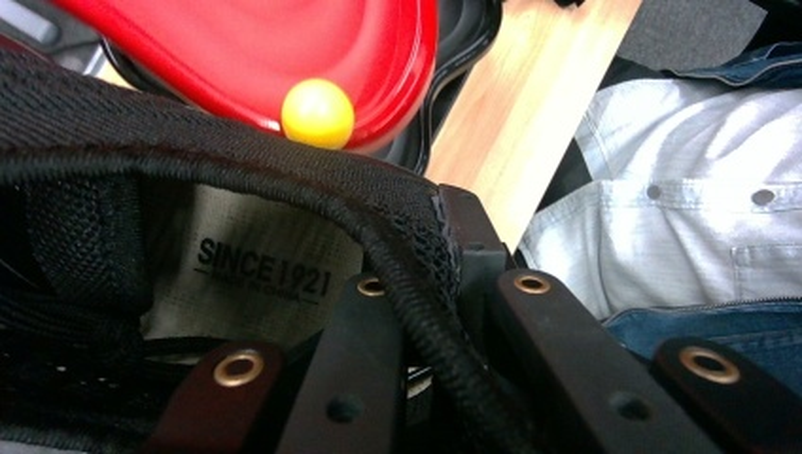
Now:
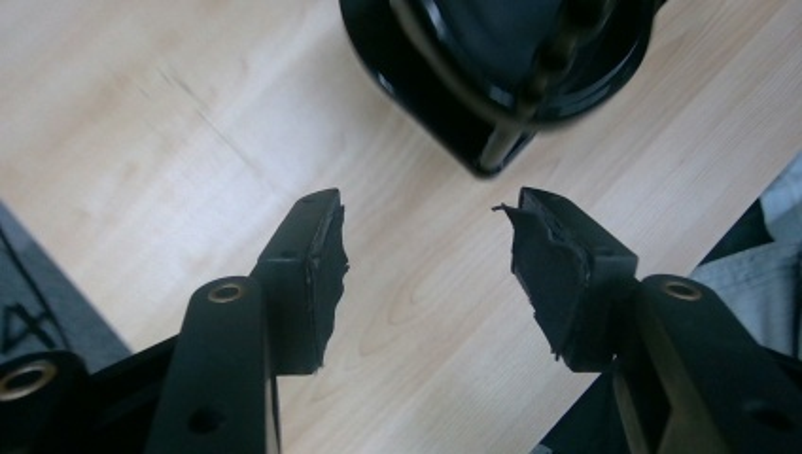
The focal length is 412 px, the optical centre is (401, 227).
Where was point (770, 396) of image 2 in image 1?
on the gripper
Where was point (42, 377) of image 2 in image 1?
on the gripper
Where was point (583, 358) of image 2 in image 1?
on the gripper
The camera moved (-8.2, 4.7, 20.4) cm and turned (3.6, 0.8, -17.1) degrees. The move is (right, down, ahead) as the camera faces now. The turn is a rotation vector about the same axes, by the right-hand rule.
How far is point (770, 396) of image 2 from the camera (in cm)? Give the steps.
Match in image 1: it moves with the camera, so can't triangulate
Depth by eye ≈ 5.2 cm
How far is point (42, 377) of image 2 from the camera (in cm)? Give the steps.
Match in image 1: it moves with the camera, so can't triangulate
Depth by eye ≈ 5.9 cm
